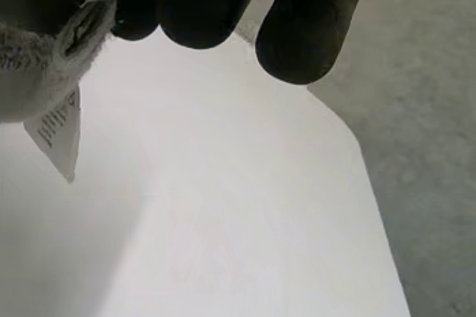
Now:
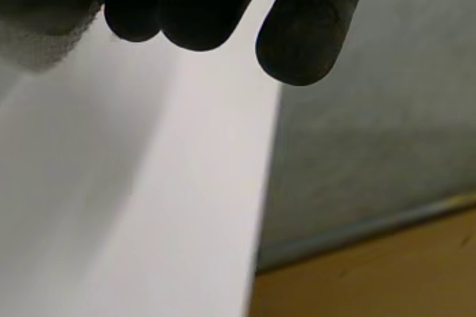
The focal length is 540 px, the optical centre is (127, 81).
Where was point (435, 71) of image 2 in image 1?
out of view
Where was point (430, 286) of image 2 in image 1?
out of view
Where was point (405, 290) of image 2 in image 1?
out of view
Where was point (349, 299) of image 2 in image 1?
out of view
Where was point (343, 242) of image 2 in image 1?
out of view
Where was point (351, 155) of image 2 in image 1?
out of view
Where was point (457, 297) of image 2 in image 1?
out of view
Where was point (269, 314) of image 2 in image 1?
out of view
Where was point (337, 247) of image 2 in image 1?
out of view
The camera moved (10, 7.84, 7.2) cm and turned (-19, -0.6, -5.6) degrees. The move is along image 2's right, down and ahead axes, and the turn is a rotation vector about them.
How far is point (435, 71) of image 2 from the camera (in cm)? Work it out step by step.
Same point in image 1: out of view, so can't triangulate
Depth by eye ~ 71.1 cm
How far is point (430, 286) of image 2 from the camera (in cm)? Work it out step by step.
Same point in image 1: out of view, so can't triangulate
Depth by eye ~ 74.2 cm
